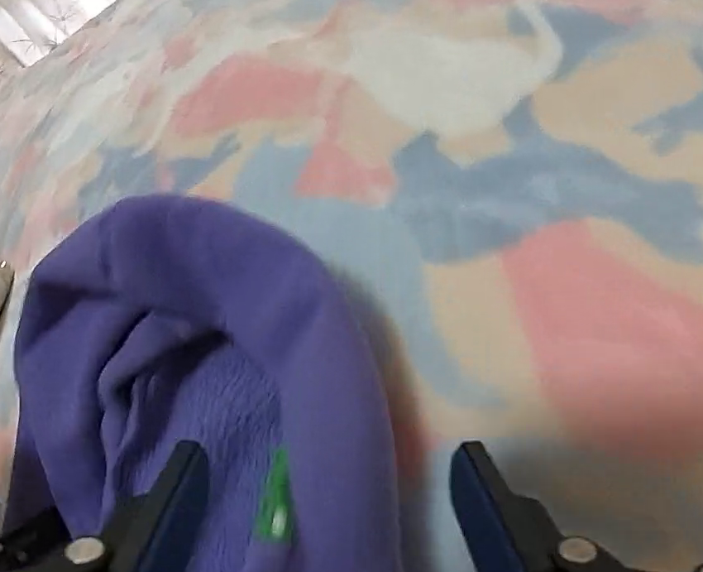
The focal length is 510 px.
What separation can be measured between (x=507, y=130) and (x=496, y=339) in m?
0.099

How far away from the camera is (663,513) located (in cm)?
11.9

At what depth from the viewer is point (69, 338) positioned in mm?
193

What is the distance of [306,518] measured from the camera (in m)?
0.129

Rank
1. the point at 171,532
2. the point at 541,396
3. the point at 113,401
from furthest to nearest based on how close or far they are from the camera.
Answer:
the point at 113,401
the point at 541,396
the point at 171,532

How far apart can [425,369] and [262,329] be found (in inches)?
2.34

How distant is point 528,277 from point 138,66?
0.446 metres

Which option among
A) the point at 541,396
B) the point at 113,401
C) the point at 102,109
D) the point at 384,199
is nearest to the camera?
the point at 541,396

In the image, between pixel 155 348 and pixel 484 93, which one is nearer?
pixel 155 348

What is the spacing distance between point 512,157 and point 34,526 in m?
0.273

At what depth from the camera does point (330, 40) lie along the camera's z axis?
12.19 inches

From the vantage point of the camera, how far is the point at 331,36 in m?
0.313

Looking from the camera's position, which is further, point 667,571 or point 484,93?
point 484,93

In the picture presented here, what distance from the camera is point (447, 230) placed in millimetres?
201

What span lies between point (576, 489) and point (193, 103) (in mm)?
344

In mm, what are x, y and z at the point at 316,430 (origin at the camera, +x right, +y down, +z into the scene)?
(-10, 41, 140)

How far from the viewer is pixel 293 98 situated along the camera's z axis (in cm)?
29.3

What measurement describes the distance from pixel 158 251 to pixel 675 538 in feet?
0.659

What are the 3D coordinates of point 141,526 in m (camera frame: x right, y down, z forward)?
(-0.037, 0.042, 0.077)

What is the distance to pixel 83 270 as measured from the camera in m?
0.181

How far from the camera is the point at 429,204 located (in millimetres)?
212

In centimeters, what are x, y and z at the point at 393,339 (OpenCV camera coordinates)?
(1.6, 2.0, 18.9)

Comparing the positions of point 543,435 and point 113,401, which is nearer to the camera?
point 543,435
